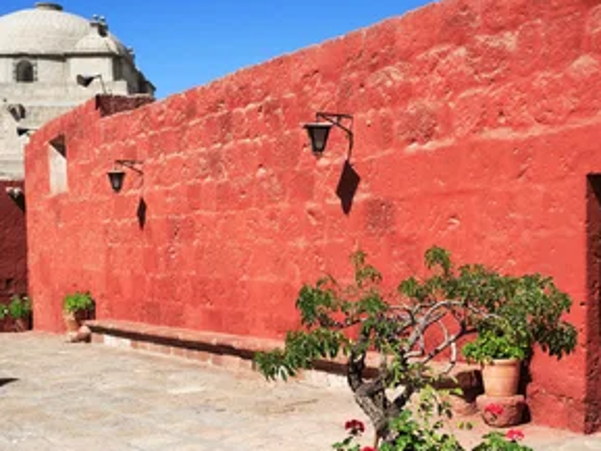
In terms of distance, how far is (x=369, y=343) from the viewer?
3.22m

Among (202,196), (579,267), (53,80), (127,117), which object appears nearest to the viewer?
(579,267)

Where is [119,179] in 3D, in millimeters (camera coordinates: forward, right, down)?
(10835, -2532, -623)

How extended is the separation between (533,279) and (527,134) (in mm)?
2132

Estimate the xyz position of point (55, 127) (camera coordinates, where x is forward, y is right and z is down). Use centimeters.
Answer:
(1312, -411, -162)

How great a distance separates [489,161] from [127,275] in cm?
678

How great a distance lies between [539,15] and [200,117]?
486 cm

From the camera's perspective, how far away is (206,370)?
8.51 metres

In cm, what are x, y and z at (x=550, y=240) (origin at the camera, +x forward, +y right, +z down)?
(514, 173, 10)

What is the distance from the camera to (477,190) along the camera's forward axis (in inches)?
224

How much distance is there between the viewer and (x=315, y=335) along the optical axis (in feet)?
10.2

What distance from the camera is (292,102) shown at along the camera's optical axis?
25.3ft

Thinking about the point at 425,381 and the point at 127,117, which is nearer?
the point at 425,381

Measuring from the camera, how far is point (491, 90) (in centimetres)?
558

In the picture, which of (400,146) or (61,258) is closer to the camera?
(400,146)

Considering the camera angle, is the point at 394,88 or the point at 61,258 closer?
the point at 394,88

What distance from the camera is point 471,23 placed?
226 inches

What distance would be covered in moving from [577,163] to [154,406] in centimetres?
404

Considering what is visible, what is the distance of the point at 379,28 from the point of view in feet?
21.7

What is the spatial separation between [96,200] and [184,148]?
282cm

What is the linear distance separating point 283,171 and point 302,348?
491cm

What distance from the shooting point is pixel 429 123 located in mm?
6117

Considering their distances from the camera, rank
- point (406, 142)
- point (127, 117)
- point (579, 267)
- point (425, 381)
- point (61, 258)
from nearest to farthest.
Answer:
1. point (425, 381)
2. point (579, 267)
3. point (406, 142)
4. point (127, 117)
5. point (61, 258)
